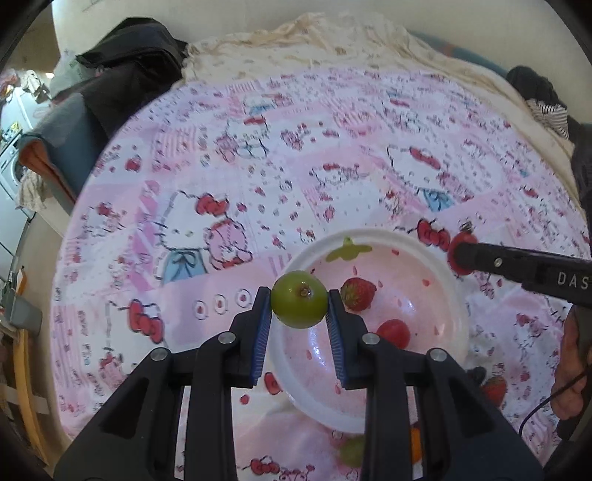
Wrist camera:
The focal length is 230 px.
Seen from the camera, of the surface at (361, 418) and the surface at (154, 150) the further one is the surface at (154, 150).
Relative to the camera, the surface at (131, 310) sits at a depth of 17.0 cm.
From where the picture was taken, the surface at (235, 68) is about 66.5 cm away.
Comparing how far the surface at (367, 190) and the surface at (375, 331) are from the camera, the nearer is the surface at (375, 331).
